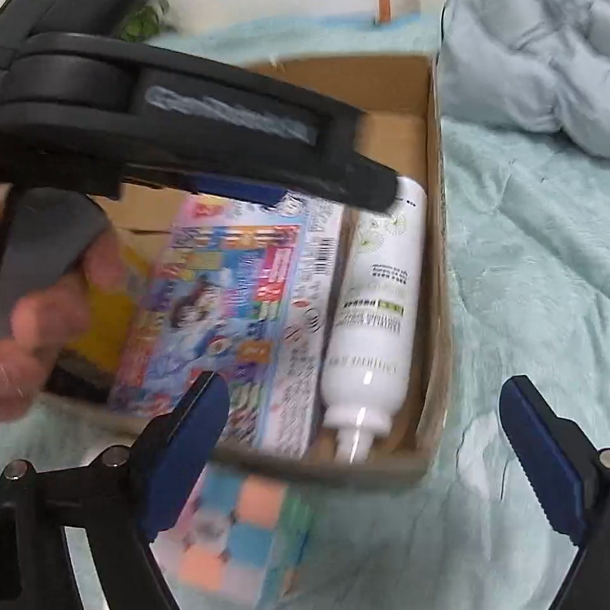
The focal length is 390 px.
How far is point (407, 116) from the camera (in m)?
0.381
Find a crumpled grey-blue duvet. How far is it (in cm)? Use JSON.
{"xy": [601, 70], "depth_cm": 30.5}
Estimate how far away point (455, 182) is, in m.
0.329
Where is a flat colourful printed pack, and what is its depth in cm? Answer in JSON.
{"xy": [232, 298], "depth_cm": 22.1}
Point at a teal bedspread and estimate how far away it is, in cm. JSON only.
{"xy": [581, 336], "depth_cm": 21.9}
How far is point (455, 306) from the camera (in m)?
0.243
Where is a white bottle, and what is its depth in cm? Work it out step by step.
Position in the image: (378, 298)
Opposite edges: (335, 314), (416, 325)
Size in pixels = sqrt((416 - 335)**2 + (325 - 314)**2) = 82 px
True size ~ 4.3 cm
Depth = focal length * true size / size in pixels = 390 * 4.3 / 82 = 20.5 cm
